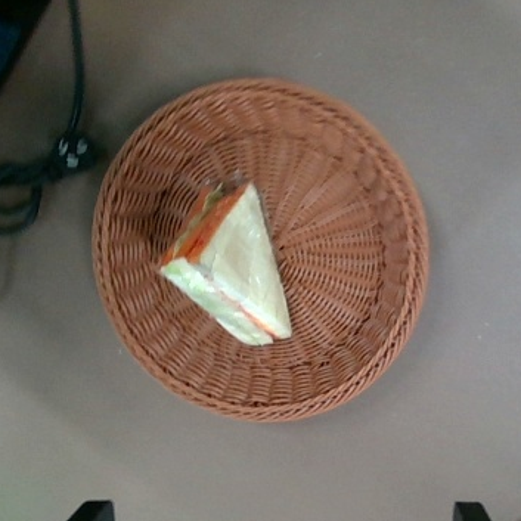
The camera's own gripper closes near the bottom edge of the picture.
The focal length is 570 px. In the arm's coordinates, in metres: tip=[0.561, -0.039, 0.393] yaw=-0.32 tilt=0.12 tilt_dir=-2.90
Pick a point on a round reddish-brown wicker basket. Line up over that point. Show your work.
Round reddish-brown wicker basket: pixel (343, 334)
Where the gripper would land: (357, 289)
Offset right in the image ≈ -0.014 m
Offset up in the image ≈ -0.043 m
Image right, in the arm's axes = (cos(yaw), sin(yaw)) = (cos(-0.32), sin(-0.32)) = (0.949, -0.315)
Image up, in the arm's axes = (-sin(yaw), cos(yaw)) = (0.315, 0.949)
Move = offset right × image right + offset up × image up = -0.014 × (0.949, -0.315) + (-0.043) × (0.315, 0.949) = (-0.027, -0.036) m
Goal = tip + move = (0.561, -0.039) + (-0.027, -0.036) = (0.534, -0.075) m
Distance to move = √((-0.027)² + (-0.036)²) = 0.045 m
Lined up already (within 0.02 m)? 0.045 ≥ 0.02, so no
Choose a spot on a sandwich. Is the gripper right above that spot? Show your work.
Sandwich: pixel (232, 260)
Where the gripper would land: (357, 289)
Offset right in the image ≈ -0.093 m
Offset up in the image ≈ 0.037 m
Image right, in the arm's axes = (cos(yaw), sin(yaw)) = (cos(-0.32), sin(-0.32)) = (0.949, -0.315)
Image up, in the arm's axes = (-sin(yaw), cos(yaw)) = (0.315, 0.949)
Move = offset right × image right + offset up × image up = -0.093 × (0.949, -0.315) + 0.037 × (0.315, 0.949) = (-0.077, 0.064) m
Goal = tip + move = (0.561, -0.039) + (-0.077, 0.064) = (0.484, 0.025) m
Distance to move = √((-0.077)² + 0.064²) = 0.100 m
Lined up (within 0.02 m)? 0.100 ≥ 0.02, so no
